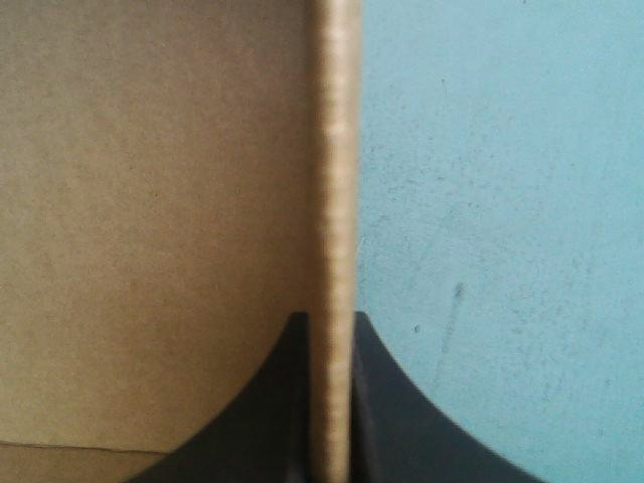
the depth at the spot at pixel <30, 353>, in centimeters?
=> 17.5 cm.
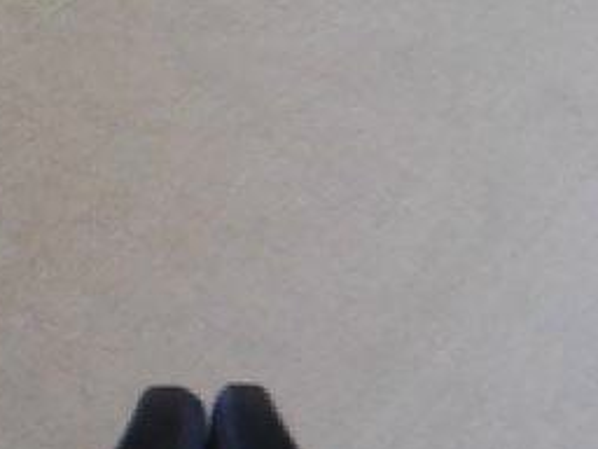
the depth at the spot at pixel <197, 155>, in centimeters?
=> 31.1 cm.
